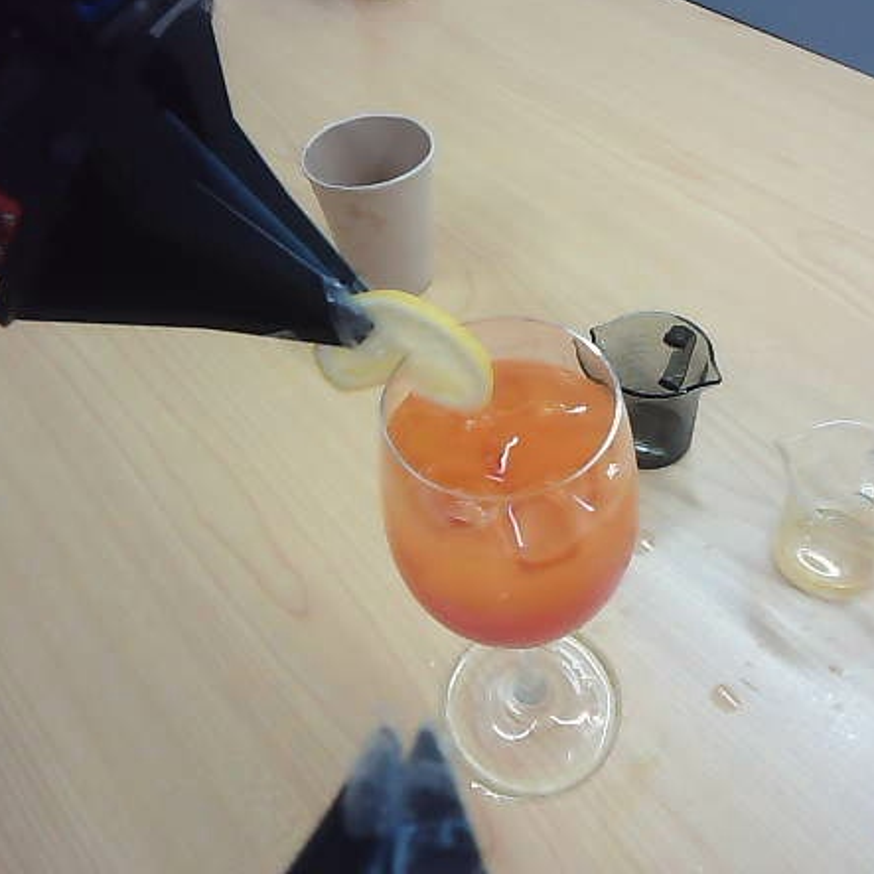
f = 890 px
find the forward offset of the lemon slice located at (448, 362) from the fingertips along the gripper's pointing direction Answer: The lemon slice located at (448, 362) is 5.7 inches ahead.
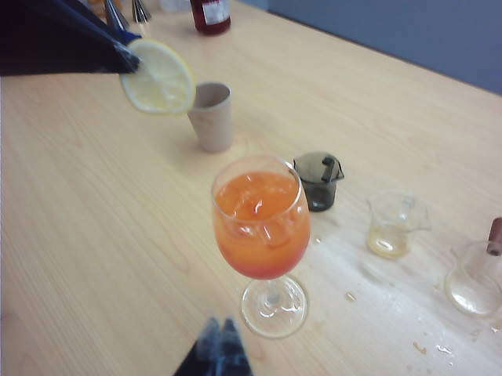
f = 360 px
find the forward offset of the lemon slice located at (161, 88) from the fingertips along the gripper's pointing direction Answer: The lemon slice located at (161, 88) is 6.5 inches ahead.
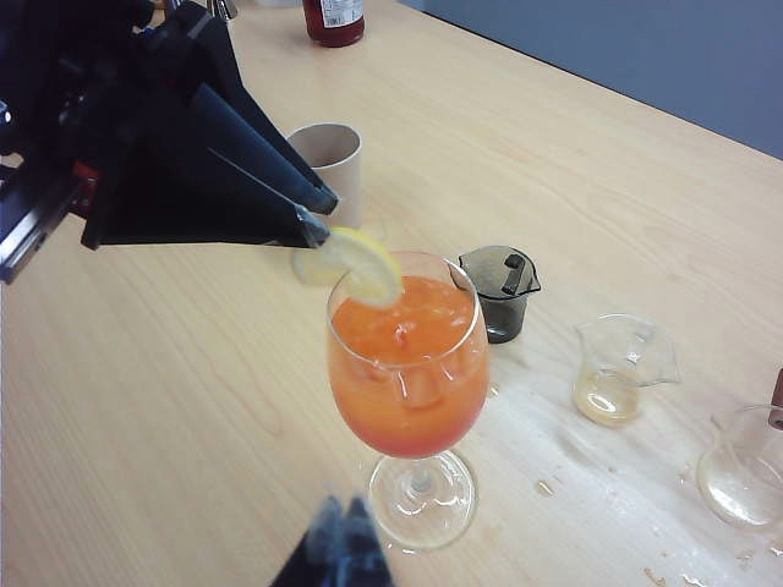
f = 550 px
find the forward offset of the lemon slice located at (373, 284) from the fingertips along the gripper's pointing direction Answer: The lemon slice located at (373, 284) is 5.7 inches ahead.
